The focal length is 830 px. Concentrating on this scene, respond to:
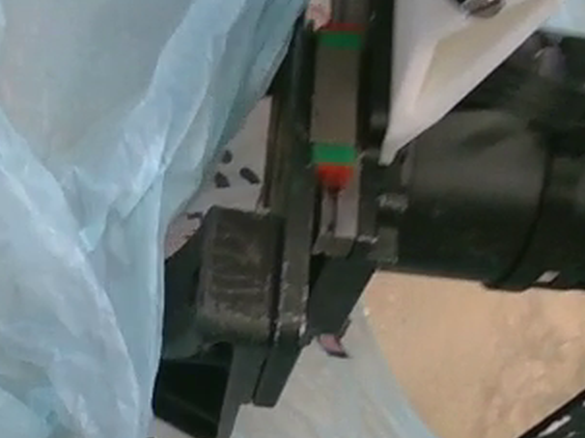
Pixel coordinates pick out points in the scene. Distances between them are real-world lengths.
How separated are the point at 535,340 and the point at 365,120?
0.901ft

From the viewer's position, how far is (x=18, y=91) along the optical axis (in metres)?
0.223

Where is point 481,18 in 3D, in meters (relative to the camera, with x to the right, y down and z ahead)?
(0.028, -0.030, 0.135)

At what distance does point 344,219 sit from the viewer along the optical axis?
16.1 cm

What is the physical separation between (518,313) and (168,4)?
0.253 metres

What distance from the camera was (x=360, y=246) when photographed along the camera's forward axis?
0.166 m

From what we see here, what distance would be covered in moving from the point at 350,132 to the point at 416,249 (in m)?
0.036

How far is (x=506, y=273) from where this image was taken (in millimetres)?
188

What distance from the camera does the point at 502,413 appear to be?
0.395 metres

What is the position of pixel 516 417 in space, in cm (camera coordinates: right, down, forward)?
(10.4, 9.4, 39.8)

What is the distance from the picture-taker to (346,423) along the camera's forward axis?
0.281 metres

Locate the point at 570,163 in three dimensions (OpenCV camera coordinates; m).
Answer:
(0.054, -0.010, 0.177)

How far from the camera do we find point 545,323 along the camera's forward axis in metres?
0.409

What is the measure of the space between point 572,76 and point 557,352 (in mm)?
260

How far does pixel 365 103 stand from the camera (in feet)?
0.532

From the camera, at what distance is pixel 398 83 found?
0.156m
